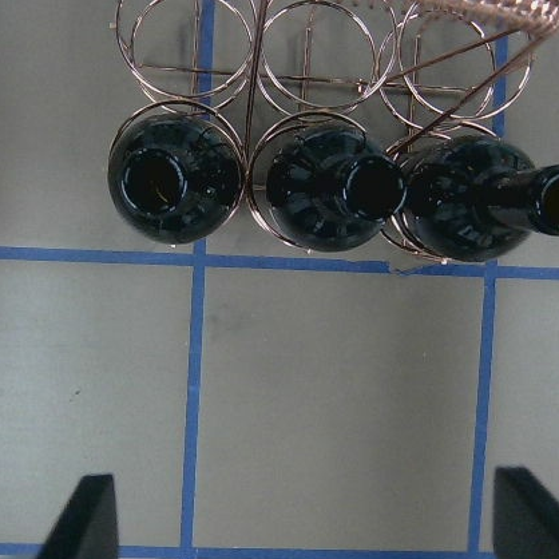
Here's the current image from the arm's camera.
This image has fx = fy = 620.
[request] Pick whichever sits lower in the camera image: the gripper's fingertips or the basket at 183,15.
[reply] the gripper's fingertips
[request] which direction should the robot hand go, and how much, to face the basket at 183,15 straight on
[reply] 6.9cm left / 21.7cm up
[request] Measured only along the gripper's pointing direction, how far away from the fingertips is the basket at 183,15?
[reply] roughly 34.9cm
